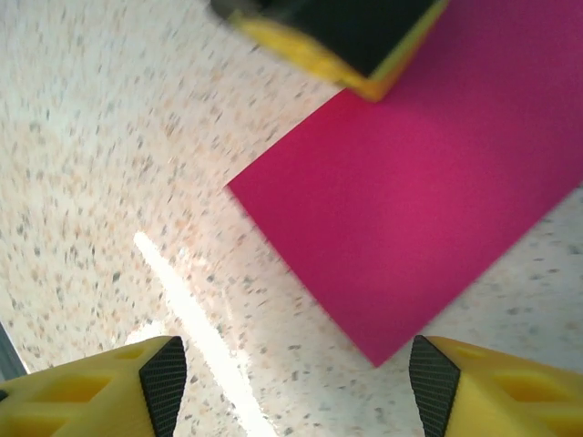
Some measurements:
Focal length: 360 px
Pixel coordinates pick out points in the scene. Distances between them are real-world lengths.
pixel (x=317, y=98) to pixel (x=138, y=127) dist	9.3cm.
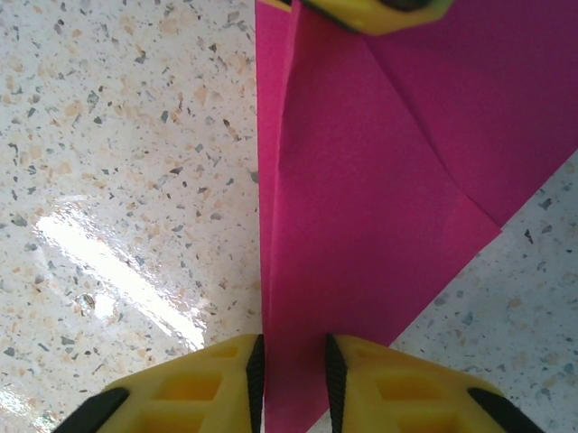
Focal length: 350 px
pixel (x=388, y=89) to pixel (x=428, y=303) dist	6.0cm.
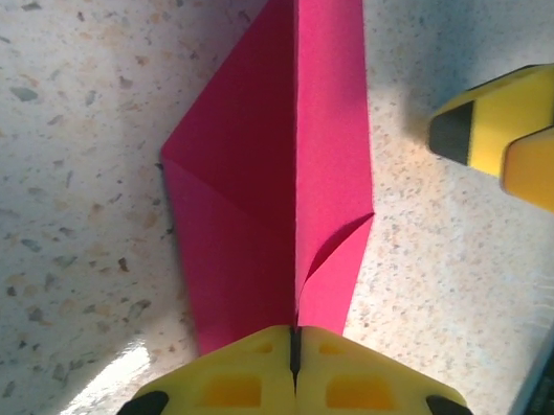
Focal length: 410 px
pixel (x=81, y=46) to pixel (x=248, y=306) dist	7.5cm.
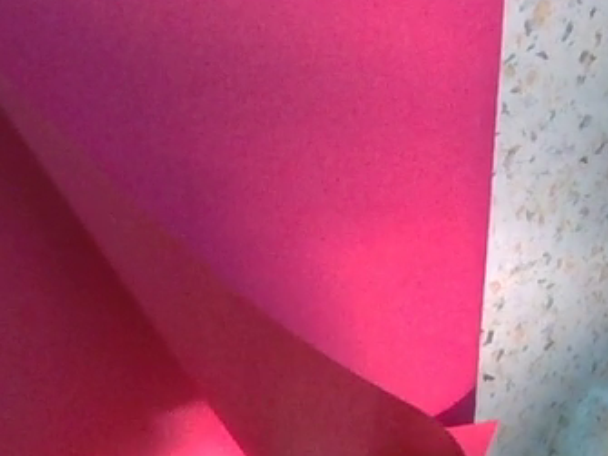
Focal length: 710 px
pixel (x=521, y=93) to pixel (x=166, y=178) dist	6.9cm.
